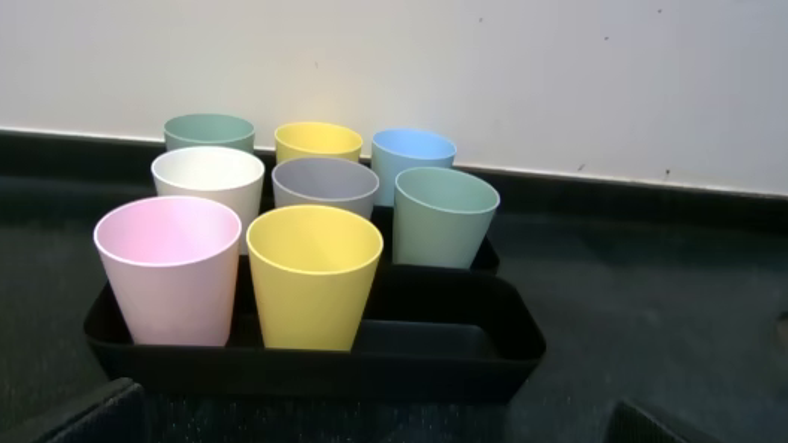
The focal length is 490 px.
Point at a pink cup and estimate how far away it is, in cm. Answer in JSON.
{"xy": [167, 237], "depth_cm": 29.0}
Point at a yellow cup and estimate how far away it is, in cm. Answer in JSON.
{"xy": [317, 245], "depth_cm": 29.5}
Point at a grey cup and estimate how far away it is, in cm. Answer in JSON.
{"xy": [312, 181], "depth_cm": 36.8}
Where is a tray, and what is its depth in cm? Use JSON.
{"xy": [448, 342], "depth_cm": 34.0}
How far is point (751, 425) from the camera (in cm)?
30.5
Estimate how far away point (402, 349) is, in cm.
33.0
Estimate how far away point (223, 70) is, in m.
0.435
